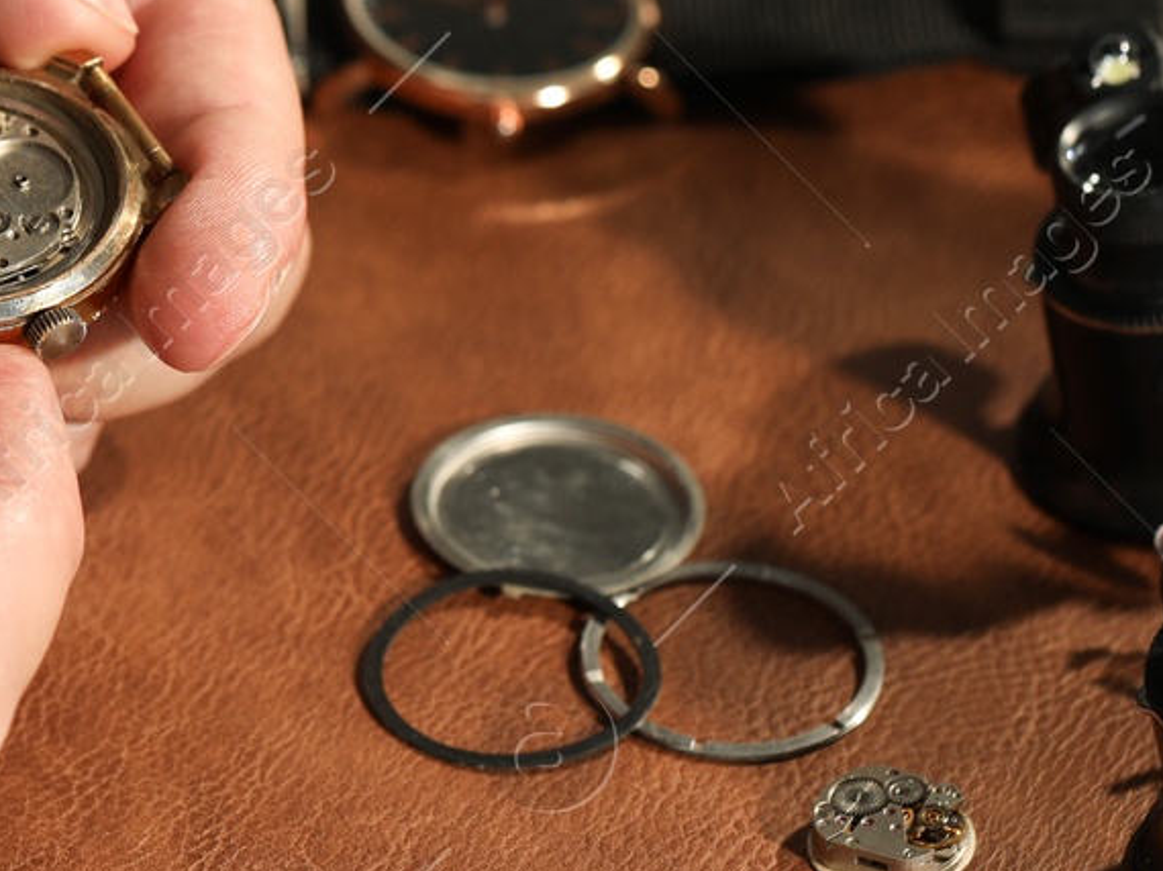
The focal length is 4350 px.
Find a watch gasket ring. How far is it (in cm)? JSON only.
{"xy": [739, 745], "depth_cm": 39.3}
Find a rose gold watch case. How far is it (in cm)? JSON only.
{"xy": [19, 304], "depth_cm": 39.9}
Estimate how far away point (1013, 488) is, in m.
0.419
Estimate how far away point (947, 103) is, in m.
0.464
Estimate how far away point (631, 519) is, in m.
0.418
